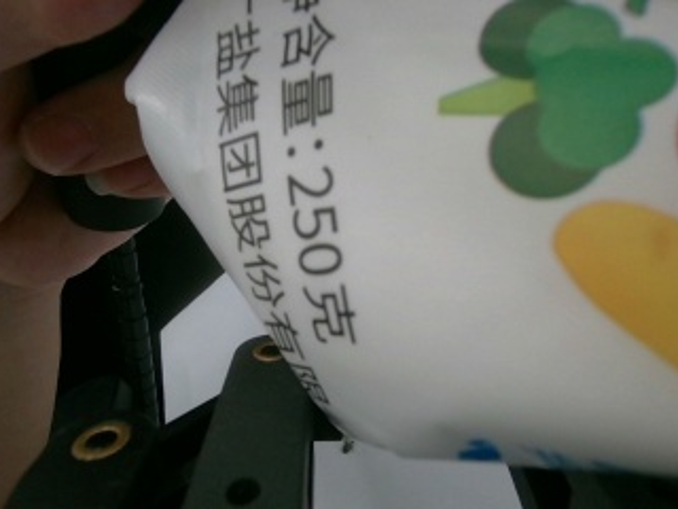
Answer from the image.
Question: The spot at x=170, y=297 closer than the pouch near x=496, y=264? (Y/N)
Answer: N.

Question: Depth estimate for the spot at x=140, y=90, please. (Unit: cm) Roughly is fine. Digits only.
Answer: 7

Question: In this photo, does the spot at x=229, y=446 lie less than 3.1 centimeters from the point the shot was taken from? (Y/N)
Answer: N.

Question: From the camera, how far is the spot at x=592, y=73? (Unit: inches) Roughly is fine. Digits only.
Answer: 2

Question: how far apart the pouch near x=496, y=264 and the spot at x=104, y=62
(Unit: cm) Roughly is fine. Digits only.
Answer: 10

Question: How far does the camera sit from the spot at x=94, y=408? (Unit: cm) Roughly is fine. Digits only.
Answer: 33

